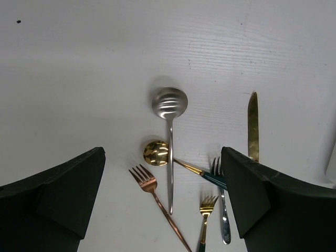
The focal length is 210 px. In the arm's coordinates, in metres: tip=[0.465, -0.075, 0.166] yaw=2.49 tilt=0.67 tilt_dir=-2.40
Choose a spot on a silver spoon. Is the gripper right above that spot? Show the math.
Silver spoon: pixel (169, 102)
Going straight down, the gripper lands at: (151, 116)
Offset right in the picture ~ 0.023 m
Offset up in the picture ~ 0.021 m
Picture right, in the arm's axes = (cos(yaw), sin(yaw)) = (cos(2.49), sin(2.49)) = (-0.795, 0.606)
Picture up, in the arm's axes = (-sin(yaw), cos(yaw)) = (-0.606, -0.795)
Move = offset right * picture right + offset up * picture up = 0.023 * (-0.795, 0.606) + 0.021 * (-0.606, -0.795) = (-0.031, -0.003) m
Target = tip + move = (0.465, -0.075) + (-0.031, -0.003) = (0.434, -0.078) m
Distance to move = sqrt((-0.031)**2 + (-0.003)**2) = 0.031 m
Lined up (within 0.02 m)? 0.031 >= 0.02, so no
